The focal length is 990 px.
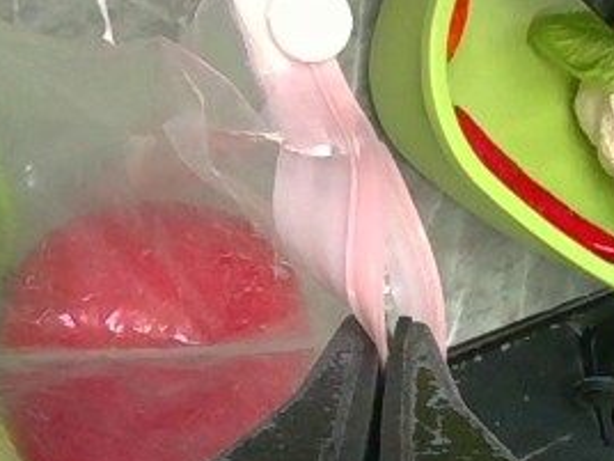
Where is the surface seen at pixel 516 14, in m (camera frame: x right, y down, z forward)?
(0.112, -0.114, 0.513)

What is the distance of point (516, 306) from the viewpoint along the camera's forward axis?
522 millimetres

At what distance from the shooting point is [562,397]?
0.535m

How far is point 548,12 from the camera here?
0.525 m

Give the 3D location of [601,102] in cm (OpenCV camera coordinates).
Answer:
(15.3, -6.7, 49.8)

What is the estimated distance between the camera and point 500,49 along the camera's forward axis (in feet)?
1.658

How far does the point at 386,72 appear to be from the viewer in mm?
417

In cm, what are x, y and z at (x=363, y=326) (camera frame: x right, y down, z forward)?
(0.8, 1.3, 13.5)

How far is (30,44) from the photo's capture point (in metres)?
0.386

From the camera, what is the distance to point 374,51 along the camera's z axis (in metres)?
0.435

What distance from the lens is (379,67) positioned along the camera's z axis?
42.4 centimetres

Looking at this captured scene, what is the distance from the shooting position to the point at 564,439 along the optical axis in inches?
20.99
